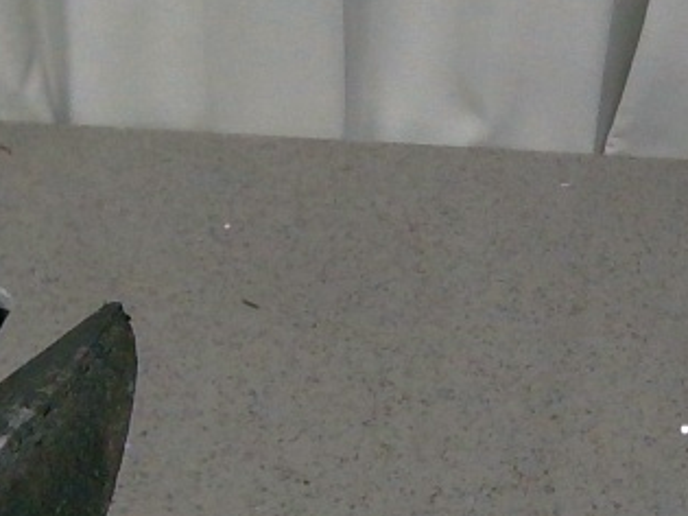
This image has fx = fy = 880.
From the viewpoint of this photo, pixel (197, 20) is 59.3 cm away.
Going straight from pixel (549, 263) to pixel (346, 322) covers 13.8 cm.
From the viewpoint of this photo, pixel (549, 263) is 54.2 cm away.
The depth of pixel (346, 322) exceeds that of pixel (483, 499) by 8.7 cm.
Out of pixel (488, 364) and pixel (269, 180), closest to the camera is pixel (488, 364).
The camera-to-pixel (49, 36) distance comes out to 62.0 cm.
